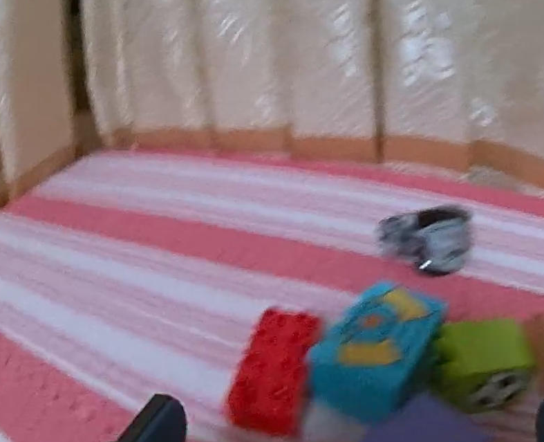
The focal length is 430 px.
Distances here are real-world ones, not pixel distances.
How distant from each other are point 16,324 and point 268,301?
0.586ft

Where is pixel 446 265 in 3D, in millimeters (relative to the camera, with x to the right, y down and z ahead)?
(113, 28, 257)

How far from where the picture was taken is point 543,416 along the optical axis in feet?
0.266

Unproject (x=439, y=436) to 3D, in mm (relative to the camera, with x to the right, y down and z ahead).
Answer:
(62, 82, 137)

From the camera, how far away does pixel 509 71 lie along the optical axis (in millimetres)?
343

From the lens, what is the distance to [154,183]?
43.2cm

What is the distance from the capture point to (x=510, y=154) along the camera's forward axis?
0.378 meters

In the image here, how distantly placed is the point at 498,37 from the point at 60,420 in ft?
1.482

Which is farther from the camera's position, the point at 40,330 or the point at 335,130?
the point at 335,130

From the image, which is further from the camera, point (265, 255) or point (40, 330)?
point (265, 255)

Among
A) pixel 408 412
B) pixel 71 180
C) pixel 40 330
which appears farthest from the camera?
pixel 71 180

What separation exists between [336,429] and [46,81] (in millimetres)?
515

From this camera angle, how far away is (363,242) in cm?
30.3

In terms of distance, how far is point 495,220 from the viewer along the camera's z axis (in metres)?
0.322

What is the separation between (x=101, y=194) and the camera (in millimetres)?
426

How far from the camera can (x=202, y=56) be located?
0.445 meters

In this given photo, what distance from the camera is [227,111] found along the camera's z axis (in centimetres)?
47.1

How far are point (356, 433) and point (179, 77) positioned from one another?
42.2 cm

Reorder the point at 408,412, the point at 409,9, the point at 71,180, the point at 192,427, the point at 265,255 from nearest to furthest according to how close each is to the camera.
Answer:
the point at 408,412 → the point at 192,427 → the point at 265,255 → the point at 409,9 → the point at 71,180

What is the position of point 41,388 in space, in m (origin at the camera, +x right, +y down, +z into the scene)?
(-0.134, 0.085, 0.199)

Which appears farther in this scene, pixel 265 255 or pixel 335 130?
pixel 335 130

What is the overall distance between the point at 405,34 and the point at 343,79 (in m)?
0.078

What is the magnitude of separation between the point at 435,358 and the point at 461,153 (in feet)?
0.898
